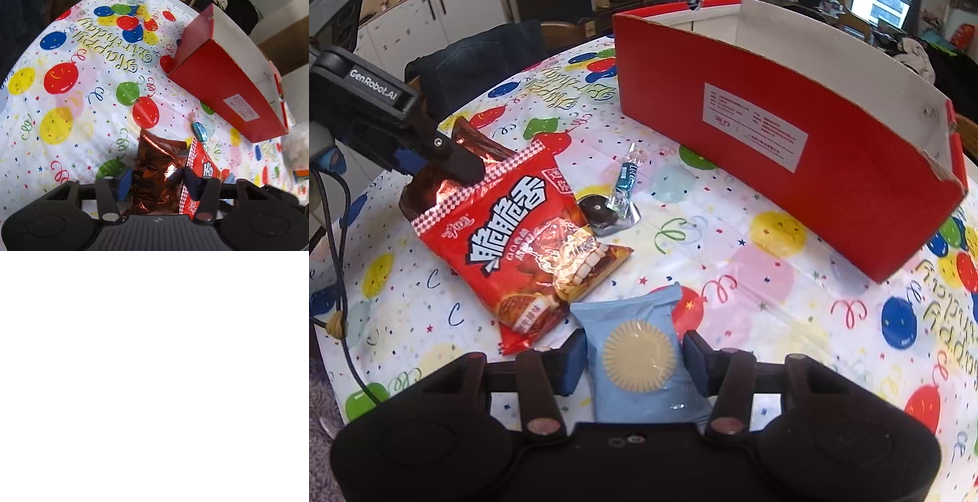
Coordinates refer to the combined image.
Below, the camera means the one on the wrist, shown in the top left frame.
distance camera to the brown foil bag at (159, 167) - 131 mm
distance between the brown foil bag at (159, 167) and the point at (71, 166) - 99 mm
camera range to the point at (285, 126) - 277 mm
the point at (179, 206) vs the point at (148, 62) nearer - the point at (179, 206)
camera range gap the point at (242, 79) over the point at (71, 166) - 52 mm
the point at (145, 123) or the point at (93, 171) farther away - the point at (145, 123)
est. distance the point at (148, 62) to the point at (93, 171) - 189 mm
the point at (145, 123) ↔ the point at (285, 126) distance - 318 mm
